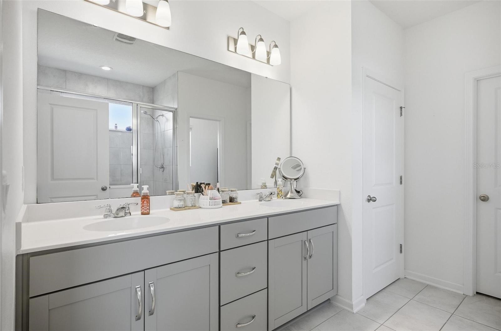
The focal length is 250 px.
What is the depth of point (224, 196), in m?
2.02
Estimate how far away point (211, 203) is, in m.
1.86
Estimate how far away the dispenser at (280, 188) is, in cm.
242.6
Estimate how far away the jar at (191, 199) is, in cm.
188.3
